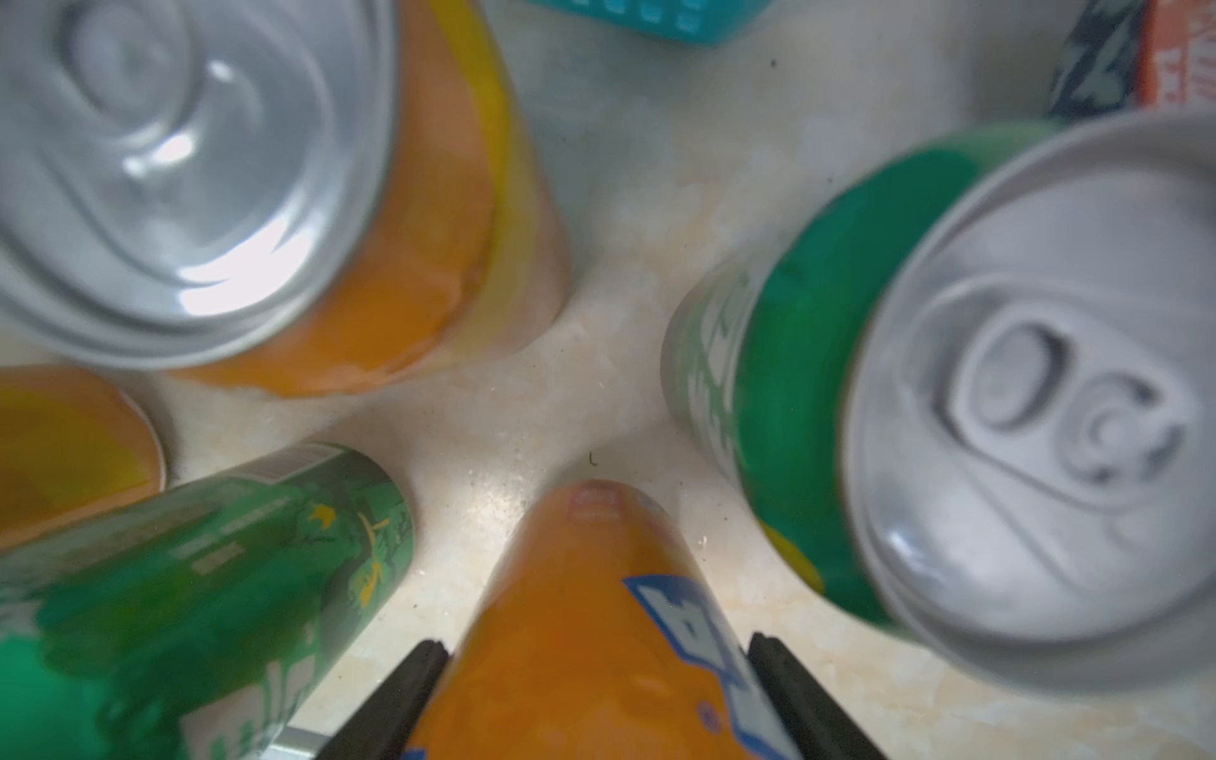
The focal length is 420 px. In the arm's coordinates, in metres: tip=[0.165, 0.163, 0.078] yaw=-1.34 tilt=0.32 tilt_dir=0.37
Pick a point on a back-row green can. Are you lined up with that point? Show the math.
Back-row green can: pixel (939, 381)
Where the gripper would land: (611, 517)
Gap right in the picture ≈ 0.035 m
Gap up in the picture ≈ 0.061 m
Picture right, in the arm's axes = (cos(yaw), sin(yaw)) = (cos(-1.34), sin(-1.34)) = (0.229, -0.973)
Picture up, in the arm's axes = (-sin(yaw), cos(yaw)) = (0.973, 0.229)
Move = gap right × picture right + gap up × picture up = 0.035 × (0.229, -0.973) + 0.061 × (0.973, 0.229) = (0.067, -0.020) m
Target = tip + move = (0.165, 0.163) + (0.067, -0.020) = (0.232, 0.143) m
Length of the move = √(0.067² + (-0.020)²) = 0.070 m
Lined up (within 0.02 m)? 0.070 ≥ 0.02, so no
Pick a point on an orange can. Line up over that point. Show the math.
Orange can: pixel (293, 228)
Where the gripper would land: (611, 517)
Gap right in the picture ≈ -0.027 m
Gap up in the picture ≈ 0.073 m
Picture right, in the arm's axes = (cos(yaw), sin(yaw)) = (cos(-1.34), sin(-1.34)) = (0.229, -0.973)
Picture up, in the arm's axes = (-sin(yaw), cos(yaw)) = (0.973, 0.229)
Move = gap right × picture right + gap up × picture up = -0.027 × (0.229, -0.973) + 0.073 × (0.973, 0.229) = (0.065, 0.043) m
Target = tip + move = (0.165, 0.163) + (0.065, 0.043) = (0.230, 0.206) m
Length of the move = √(0.065² + 0.043²) = 0.078 m
Lined up already (within 0.02 m)? 0.078 ≥ 0.02, so no
